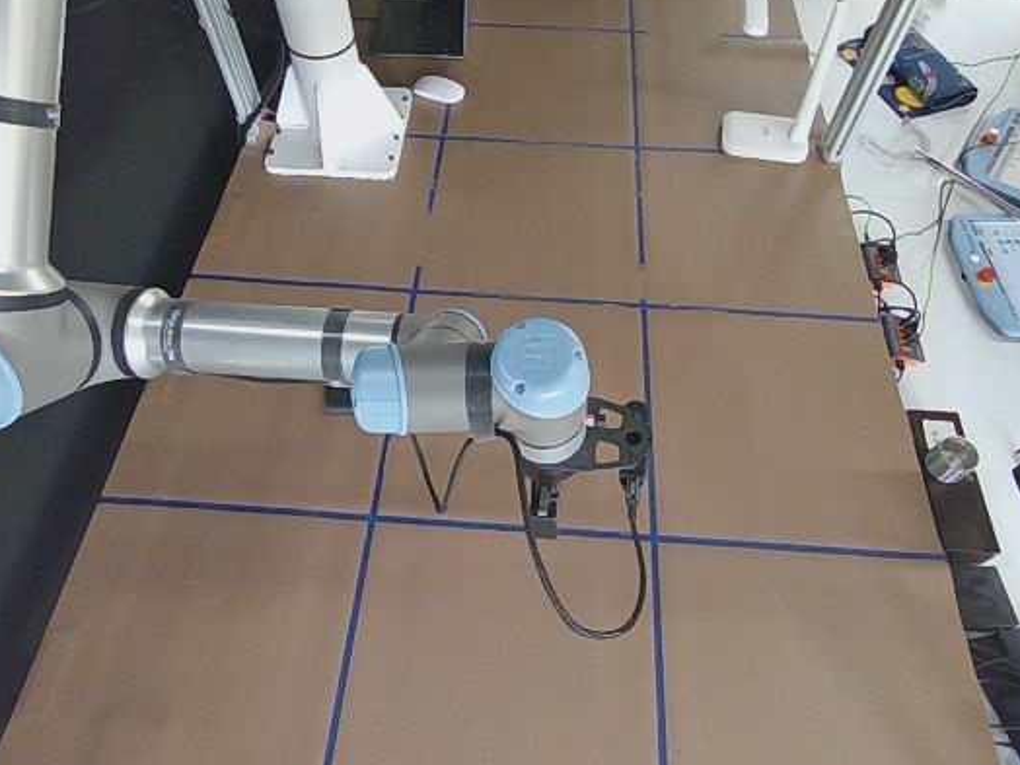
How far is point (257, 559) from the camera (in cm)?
98.7
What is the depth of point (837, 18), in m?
1.242
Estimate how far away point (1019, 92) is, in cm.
172.0
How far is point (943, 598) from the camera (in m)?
0.959
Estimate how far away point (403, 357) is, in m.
0.586
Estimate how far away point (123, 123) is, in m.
1.171
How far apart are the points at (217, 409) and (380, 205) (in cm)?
48.5
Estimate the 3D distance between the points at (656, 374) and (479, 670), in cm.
51.4
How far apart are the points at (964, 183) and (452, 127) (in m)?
1.100
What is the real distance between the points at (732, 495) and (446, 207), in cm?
72.2
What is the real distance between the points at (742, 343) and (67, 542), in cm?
112.3
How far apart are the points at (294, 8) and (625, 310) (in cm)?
75.6
